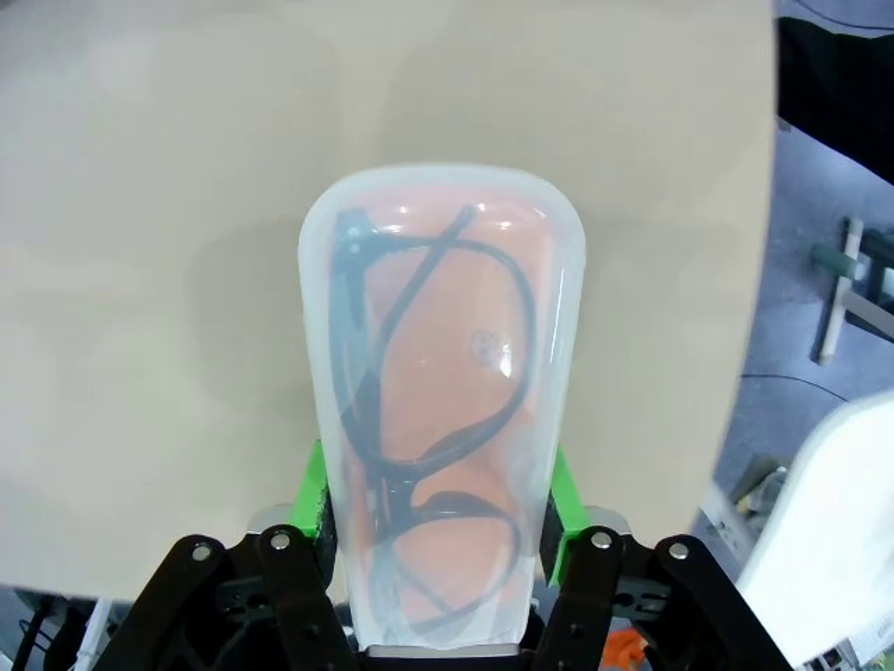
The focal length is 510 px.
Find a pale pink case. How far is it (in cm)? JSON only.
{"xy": [433, 348], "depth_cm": 10.5}
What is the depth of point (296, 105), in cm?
16.1
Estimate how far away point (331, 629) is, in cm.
7.6
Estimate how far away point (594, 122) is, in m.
0.176
